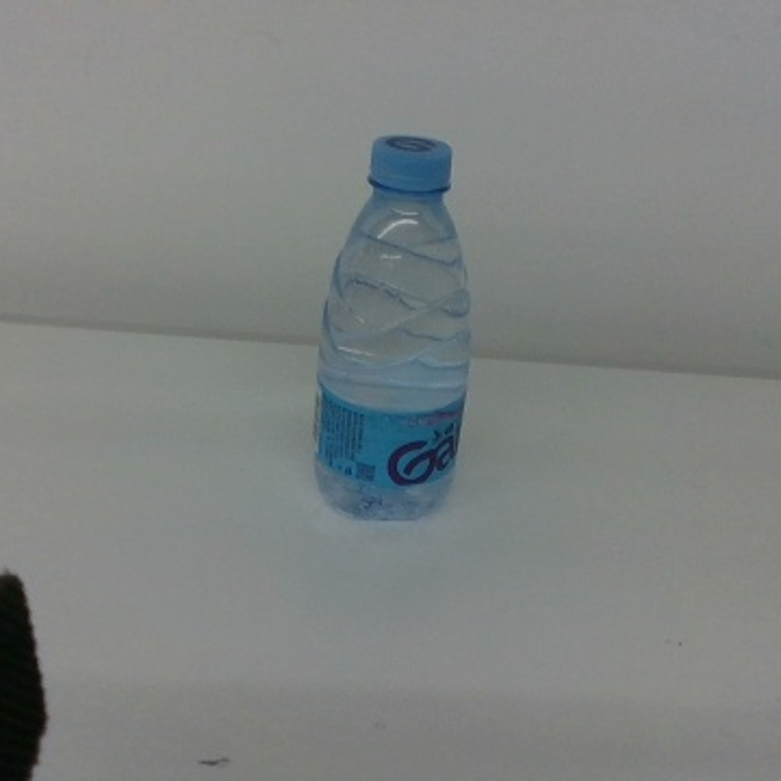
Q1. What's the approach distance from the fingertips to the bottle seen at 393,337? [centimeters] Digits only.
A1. 26.9

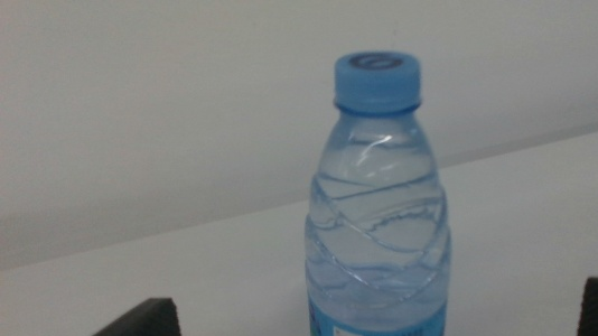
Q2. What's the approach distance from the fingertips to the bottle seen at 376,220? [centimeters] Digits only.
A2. 8.4

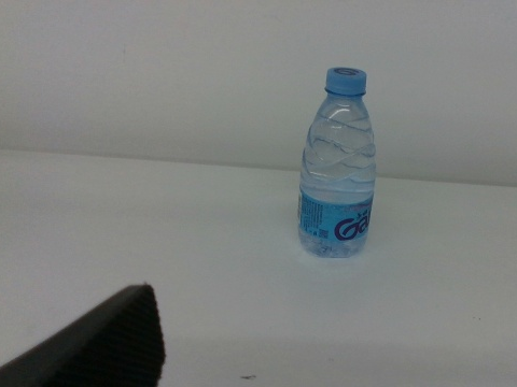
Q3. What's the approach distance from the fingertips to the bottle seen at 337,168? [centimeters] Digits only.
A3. 27.0

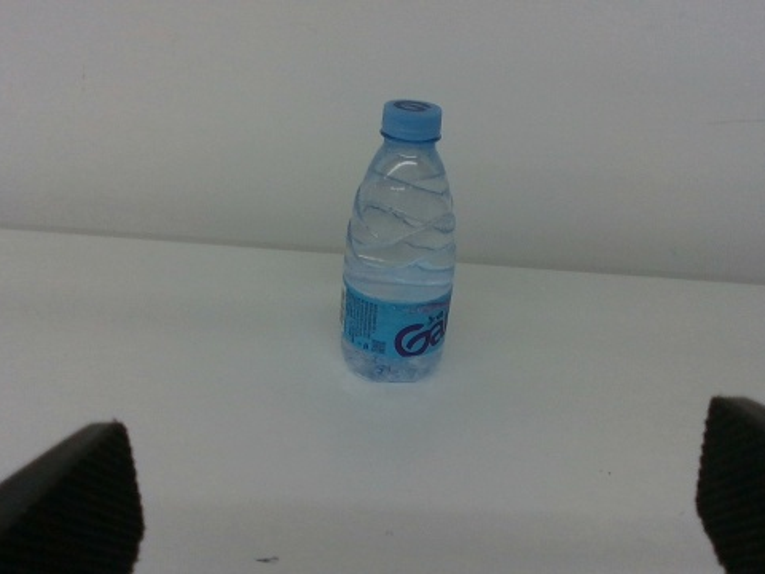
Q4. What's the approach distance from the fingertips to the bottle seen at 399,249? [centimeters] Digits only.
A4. 27.0

